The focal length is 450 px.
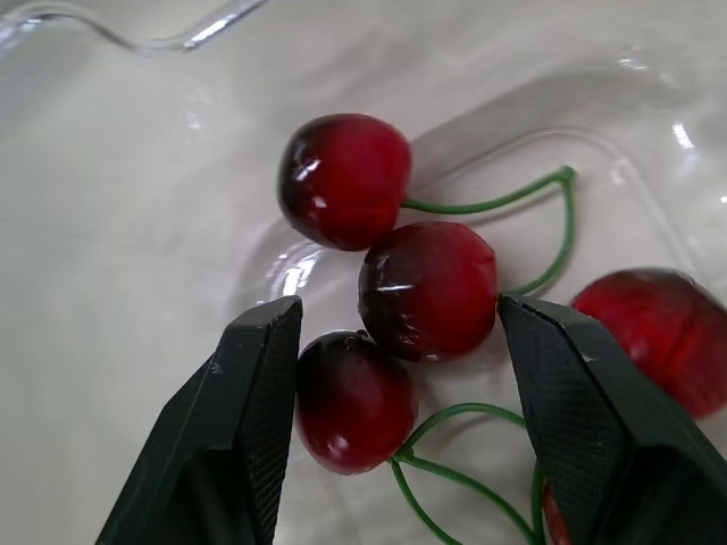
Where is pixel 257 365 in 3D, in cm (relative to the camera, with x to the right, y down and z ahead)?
(-1.7, 1.4, 7.0)

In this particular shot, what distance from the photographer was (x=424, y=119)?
11.8cm

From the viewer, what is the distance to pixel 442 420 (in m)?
0.111

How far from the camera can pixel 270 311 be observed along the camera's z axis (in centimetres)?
9.4

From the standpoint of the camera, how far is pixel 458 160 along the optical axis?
117mm

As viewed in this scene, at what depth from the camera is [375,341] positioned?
10.7cm

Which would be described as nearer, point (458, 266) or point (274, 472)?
point (274, 472)

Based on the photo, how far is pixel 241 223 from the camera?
0.440 ft

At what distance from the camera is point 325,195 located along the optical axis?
0.099m

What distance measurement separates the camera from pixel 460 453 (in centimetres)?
11.0

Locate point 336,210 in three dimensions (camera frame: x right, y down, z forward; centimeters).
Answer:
(-0.6, -1.4, 10.0)

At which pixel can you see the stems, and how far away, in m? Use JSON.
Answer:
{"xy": [569, 223], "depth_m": 0.108}

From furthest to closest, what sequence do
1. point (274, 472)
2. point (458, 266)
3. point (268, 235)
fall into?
point (268, 235) > point (458, 266) > point (274, 472)

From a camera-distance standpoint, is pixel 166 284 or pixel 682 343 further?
pixel 166 284

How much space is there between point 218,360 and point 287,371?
2.4 centimetres

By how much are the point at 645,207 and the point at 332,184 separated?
2.92 inches

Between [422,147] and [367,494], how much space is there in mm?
93

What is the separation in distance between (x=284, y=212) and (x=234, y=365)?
49 millimetres
